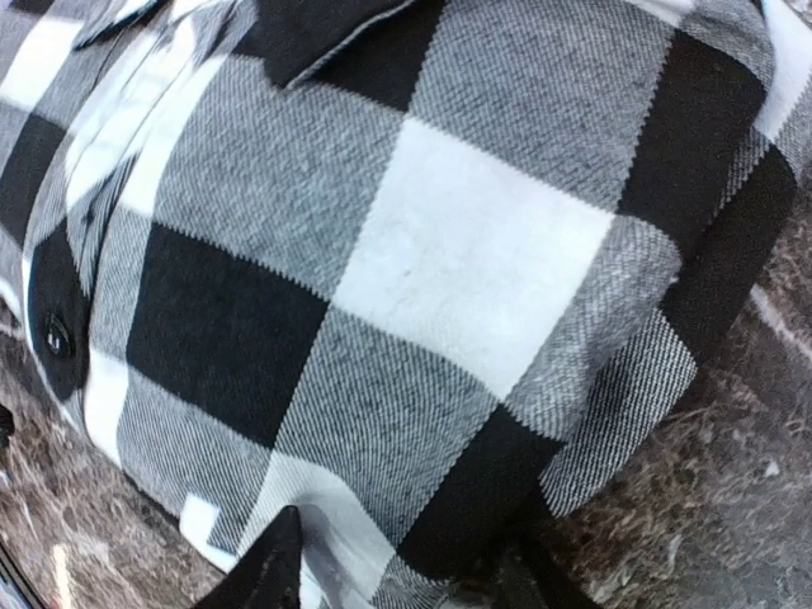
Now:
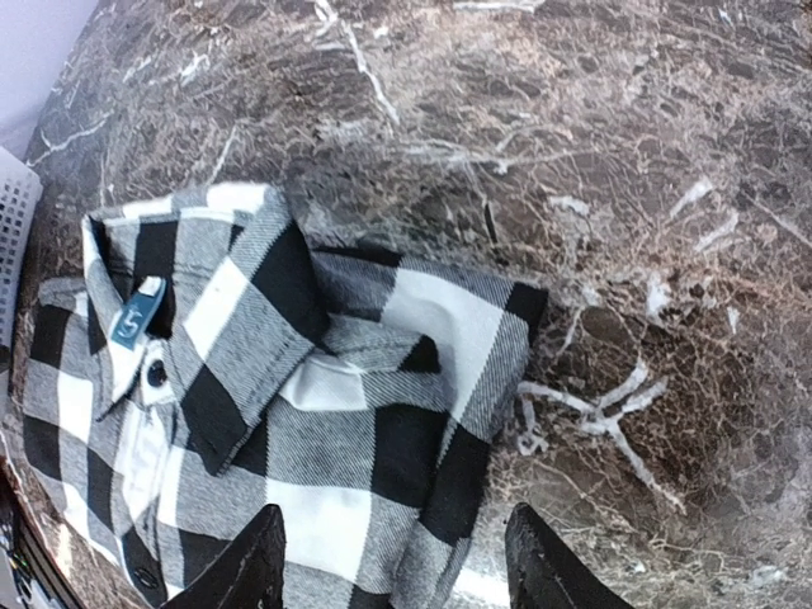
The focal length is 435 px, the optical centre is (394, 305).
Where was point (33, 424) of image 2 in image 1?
out of view
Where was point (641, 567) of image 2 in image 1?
[773, 468]
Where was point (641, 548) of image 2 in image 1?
[773, 437]
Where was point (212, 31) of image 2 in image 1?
out of view
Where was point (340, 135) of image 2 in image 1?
out of view
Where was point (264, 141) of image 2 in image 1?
out of view
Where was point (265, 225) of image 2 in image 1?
out of view
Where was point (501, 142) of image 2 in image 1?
out of view
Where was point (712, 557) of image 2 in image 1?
out of view
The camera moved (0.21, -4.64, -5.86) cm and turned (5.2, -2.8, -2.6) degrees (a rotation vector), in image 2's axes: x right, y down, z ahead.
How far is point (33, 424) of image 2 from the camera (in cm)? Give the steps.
Match in image 1: out of view, so can't triangulate
Depth ~ 19.8 cm
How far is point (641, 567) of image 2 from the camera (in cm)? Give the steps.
Match in image 1: (773, 468)
Lens distortion: too large to triangulate
Depth ~ 12.1 cm
